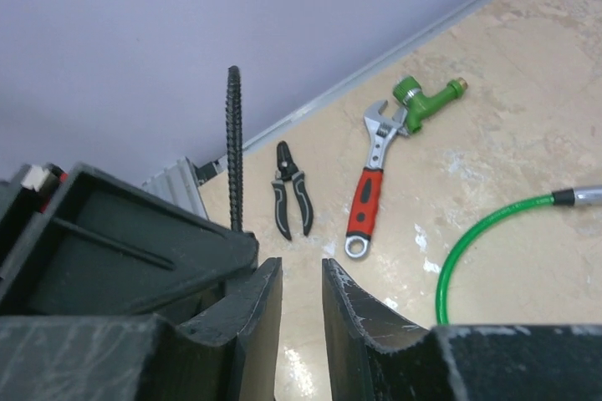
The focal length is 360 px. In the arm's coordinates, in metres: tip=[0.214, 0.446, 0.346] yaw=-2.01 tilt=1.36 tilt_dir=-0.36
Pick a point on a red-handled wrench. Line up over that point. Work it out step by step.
Red-handled wrench: pixel (383, 127)
Spot straight below the gripper: (398, 364)
Offset right in the image ≈ 0.023 m (measured in the arm's xy plane; from this camera angle, the point appears left of the landing spot)
Offset up in the image ≈ 0.325 m
Image right, in the arm's axes = (cos(yaw), sin(yaw)) = (cos(-2.01), sin(-2.01)) = (-0.425, -0.905)
Image up, in the arm's axes = (-sin(yaw), cos(yaw)) = (0.905, -0.425)
Move = offset right · image right + offset up · image up = 0.023 · (-0.425, -0.905) + 0.325 · (0.905, -0.425) = (0.284, -0.159) m
New position = tip + move = (0.214, 0.446) + (0.284, -0.159) = (0.498, 0.287) m
Length of the move = √(0.284² + (-0.159)²) = 0.325 m
Lined up already (within 0.02 m)? 0.325 ≥ 0.02, so no
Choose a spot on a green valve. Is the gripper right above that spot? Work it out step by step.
Green valve: pixel (422, 106)
Spot straight below the gripper: (398, 364)
Offset right in the image ≈ 0.084 m
Offset up in the image ≈ 0.337 m
Image right, in the arm's axes = (cos(yaw), sin(yaw)) = (cos(-2.01), sin(-2.01)) = (-0.425, -0.905)
Image up, in the arm's axes = (-sin(yaw), cos(yaw)) = (0.905, -0.425)
Move = offset right · image right + offset up · image up = 0.084 · (-0.425, -0.905) + 0.337 · (0.905, -0.425) = (0.269, -0.219) m
New position = tip + move = (0.214, 0.446) + (0.269, -0.219) = (0.483, 0.227) m
Length of the move = √(0.269² + (-0.219)²) = 0.347 m
Lined up (within 0.02 m)? 0.347 ≥ 0.02, so no
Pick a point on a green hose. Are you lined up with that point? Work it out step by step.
Green hose: pixel (545, 200)
Spot straight below the gripper: (398, 364)
Offset right in the image ≈ 0.196 m
Offset up in the image ≈ 0.167 m
Image right, in the arm's axes = (cos(yaw), sin(yaw)) = (cos(-2.01), sin(-2.01)) = (-0.425, -0.905)
Image up, in the arm's axes = (-sin(yaw), cos(yaw)) = (0.905, -0.425)
Move = offset right · image right + offset up · image up = 0.196 · (-0.425, -0.905) + 0.167 · (0.905, -0.425) = (0.068, -0.248) m
New position = tip + move = (0.214, 0.446) + (0.068, -0.248) = (0.282, 0.198) m
Length of the move = √(0.068² + (-0.248)²) = 0.257 m
Lined up (within 0.02 m)? 0.257 ≥ 0.02, so no
